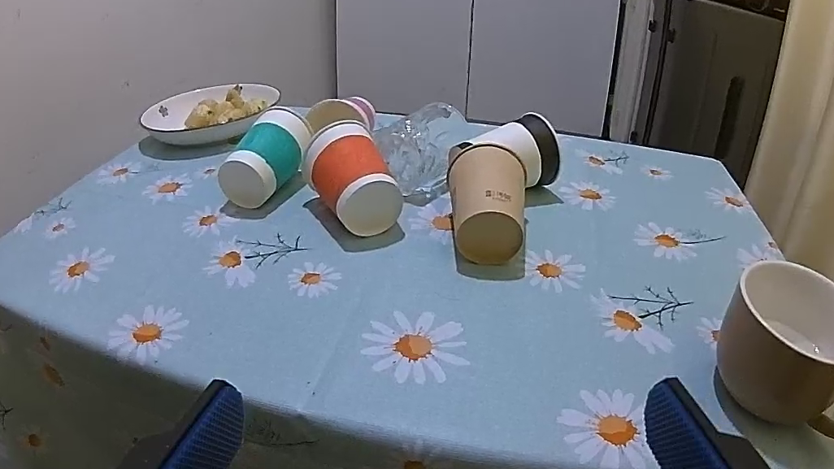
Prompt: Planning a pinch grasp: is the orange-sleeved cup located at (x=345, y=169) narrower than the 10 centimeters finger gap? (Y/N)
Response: Y

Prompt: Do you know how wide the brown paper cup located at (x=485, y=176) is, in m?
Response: 0.05 meters or so.

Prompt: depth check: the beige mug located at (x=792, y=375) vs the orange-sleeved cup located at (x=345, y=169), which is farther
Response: Looks like the orange-sleeved cup.

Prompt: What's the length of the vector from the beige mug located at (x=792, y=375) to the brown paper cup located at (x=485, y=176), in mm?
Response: That's roughly 264 millimeters.

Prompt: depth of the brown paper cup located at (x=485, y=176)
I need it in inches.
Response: The brown paper cup located at (x=485, y=176) sits about 15 inches away.

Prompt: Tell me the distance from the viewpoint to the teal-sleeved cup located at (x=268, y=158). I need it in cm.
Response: Roughly 43 centimeters from the viewpoint.

